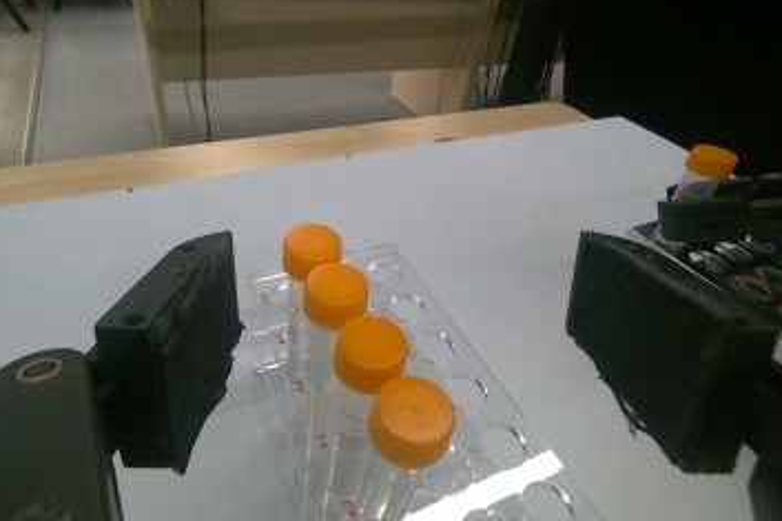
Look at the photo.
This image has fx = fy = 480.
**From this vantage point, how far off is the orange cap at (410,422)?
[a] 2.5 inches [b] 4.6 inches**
b

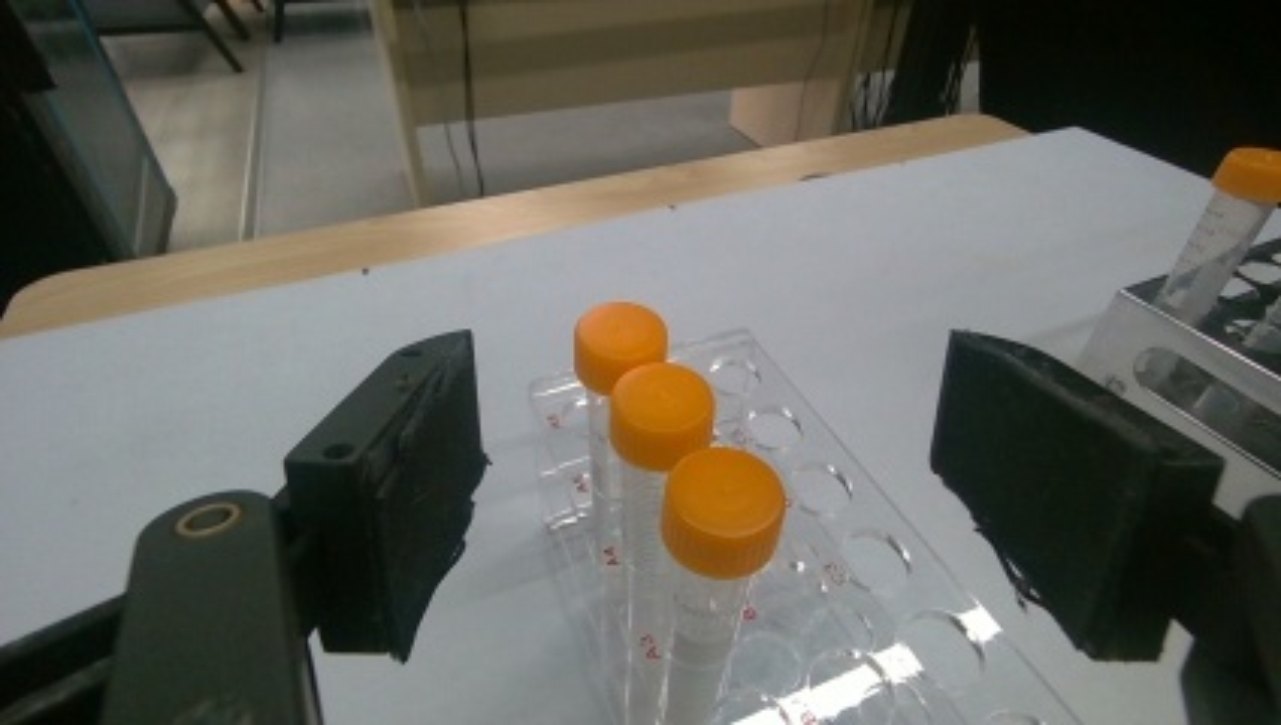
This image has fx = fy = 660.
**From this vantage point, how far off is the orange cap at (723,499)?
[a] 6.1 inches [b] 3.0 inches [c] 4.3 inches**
c

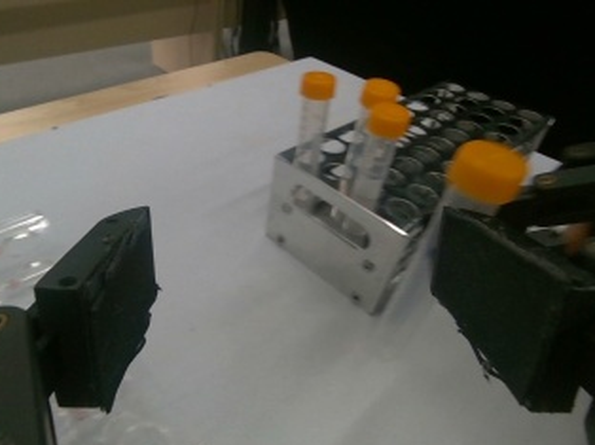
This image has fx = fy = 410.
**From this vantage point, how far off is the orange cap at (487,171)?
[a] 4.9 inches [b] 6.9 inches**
a

